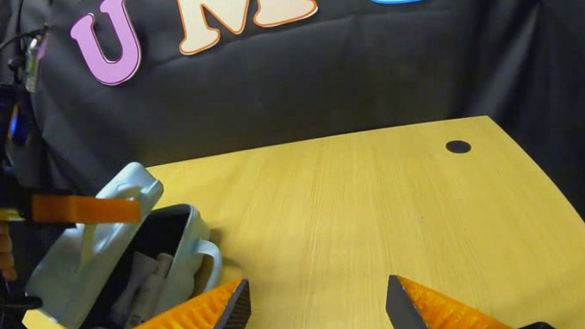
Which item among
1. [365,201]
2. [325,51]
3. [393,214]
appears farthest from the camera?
[325,51]

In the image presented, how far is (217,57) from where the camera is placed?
0.66 meters

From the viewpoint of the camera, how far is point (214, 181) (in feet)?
2.29

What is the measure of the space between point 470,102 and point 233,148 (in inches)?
27.77

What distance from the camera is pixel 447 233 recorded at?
0.36 m

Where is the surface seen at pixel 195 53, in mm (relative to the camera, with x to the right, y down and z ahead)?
(-268, -339, 661)

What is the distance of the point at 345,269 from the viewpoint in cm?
36.7

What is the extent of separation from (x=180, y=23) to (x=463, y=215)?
32.38 inches

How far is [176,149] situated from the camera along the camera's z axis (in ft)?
2.77

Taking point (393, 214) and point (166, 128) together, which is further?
point (166, 128)

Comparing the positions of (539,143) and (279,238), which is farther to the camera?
(539,143)

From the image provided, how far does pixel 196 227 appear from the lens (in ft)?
1.46

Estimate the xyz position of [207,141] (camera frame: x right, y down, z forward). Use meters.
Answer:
(-0.261, -0.079, 0.813)

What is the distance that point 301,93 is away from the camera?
69.4 cm

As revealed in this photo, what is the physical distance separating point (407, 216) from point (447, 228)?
7.3cm

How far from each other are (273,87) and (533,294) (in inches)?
28.79

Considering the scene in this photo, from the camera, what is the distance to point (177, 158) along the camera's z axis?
2.837ft

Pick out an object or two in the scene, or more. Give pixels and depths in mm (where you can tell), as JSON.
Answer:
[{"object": "suitcase lid", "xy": [89, 246]}, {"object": "wooden table", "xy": [369, 216], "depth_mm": 446}]
